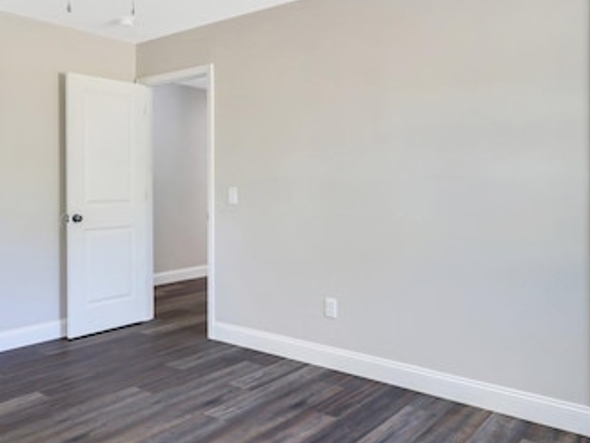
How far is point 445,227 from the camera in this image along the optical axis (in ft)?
10.6

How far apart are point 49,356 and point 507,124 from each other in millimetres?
3217

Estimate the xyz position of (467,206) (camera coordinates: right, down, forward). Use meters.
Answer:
(0.92, -0.10, 3.17)

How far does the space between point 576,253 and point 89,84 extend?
11.1 ft

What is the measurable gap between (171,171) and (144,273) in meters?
2.15

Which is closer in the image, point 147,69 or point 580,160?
point 580,160

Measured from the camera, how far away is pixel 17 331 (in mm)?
3707

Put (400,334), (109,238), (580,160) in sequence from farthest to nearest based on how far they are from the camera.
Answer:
(109,238) → (400,334) → (580,160)

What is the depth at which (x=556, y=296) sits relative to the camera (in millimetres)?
2980

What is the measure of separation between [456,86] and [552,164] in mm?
641

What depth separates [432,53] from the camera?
3199mm

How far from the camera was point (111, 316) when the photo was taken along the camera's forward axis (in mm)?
4253

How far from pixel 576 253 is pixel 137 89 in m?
3.31

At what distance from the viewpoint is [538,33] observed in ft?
9.57

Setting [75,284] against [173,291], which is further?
[173,291]

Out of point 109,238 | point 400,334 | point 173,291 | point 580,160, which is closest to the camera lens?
point 580,160

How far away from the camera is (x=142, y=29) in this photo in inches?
161

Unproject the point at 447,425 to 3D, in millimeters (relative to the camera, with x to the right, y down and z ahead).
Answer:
(733, 1015, 2945)

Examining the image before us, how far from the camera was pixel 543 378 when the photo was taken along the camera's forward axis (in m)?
3.04

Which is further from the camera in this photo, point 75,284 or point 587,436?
point 75,284

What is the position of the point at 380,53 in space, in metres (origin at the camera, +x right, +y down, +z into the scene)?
(0.51, -1.05, 3.37)

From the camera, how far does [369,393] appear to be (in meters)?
3.31

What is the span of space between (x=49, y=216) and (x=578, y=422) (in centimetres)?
350
